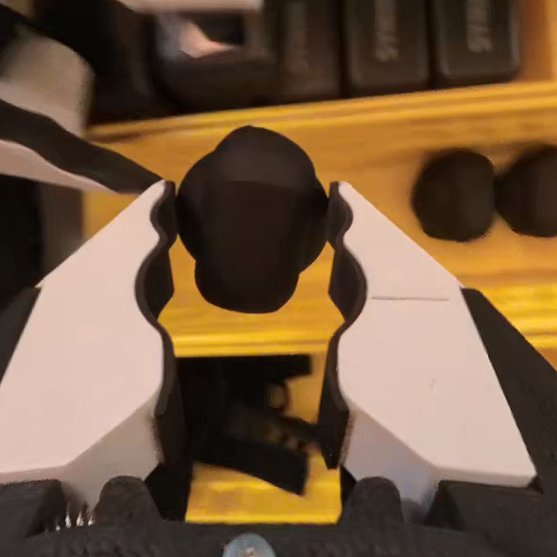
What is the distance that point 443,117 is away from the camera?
0.747 ft

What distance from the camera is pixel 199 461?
309 millimetres

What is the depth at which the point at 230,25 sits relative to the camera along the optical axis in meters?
0.214

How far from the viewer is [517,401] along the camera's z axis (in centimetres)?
7.6

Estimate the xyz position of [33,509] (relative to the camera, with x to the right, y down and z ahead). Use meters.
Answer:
(-0.030, 0.027, 0.060)

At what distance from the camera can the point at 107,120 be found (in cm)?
23.6

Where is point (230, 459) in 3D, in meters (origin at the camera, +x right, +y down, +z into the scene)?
(-0.031, 0.106, 0.303)

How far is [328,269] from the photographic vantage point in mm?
326

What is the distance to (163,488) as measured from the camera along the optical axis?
283 millimetres

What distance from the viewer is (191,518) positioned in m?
0.279

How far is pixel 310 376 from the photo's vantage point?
0.335 metres

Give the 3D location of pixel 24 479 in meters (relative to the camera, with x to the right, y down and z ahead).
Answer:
(-0.033, 0.025, 0.063)
